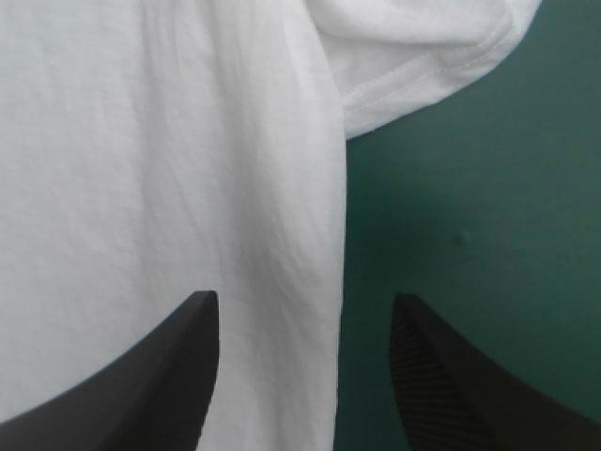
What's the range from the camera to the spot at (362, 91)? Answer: 0.159 m
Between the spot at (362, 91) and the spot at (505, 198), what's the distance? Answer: 0.061 m
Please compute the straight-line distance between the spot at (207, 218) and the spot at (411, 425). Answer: 0.098 m
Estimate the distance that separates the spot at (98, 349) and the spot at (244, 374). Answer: 0.056 m
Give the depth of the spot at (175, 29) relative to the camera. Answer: 0.159 m
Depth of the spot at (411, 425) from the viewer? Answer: 0.103 m
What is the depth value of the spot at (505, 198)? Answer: 0.160 m
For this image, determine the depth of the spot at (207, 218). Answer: 0.169 m
